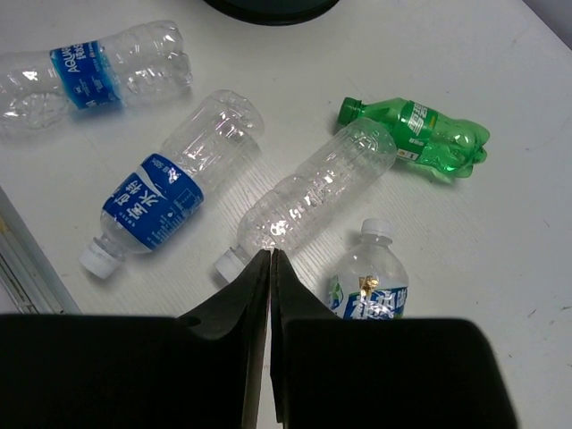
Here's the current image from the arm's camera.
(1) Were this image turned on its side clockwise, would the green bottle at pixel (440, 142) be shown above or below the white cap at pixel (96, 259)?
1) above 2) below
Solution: 2
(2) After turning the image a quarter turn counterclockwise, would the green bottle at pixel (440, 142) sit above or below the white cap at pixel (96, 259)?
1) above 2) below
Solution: 1
